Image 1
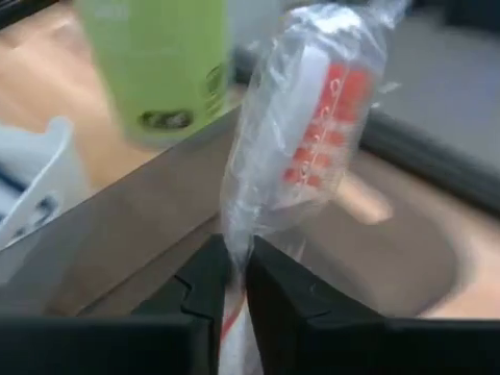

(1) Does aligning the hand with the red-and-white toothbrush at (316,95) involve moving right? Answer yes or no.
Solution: Yes.
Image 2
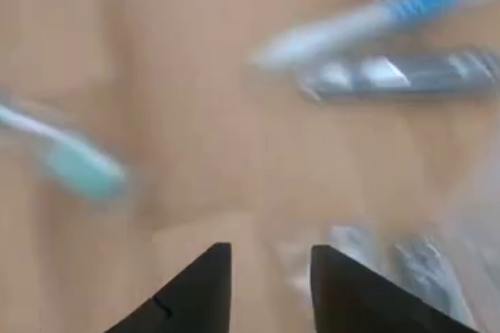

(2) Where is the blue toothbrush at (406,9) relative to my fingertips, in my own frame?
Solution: 6.3 cm to the right, 5.9 cm up, 11.3 cm forward.
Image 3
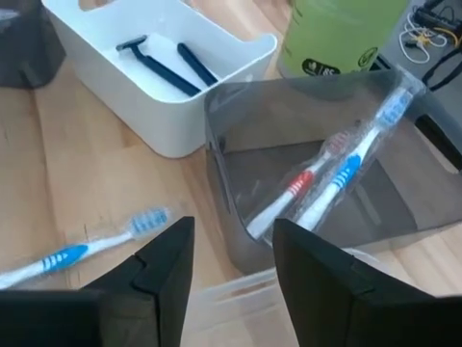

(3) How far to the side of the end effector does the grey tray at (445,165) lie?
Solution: 18.6 cm to the right.
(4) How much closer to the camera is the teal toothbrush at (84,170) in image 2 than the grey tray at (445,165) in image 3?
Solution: 5.8 cm.
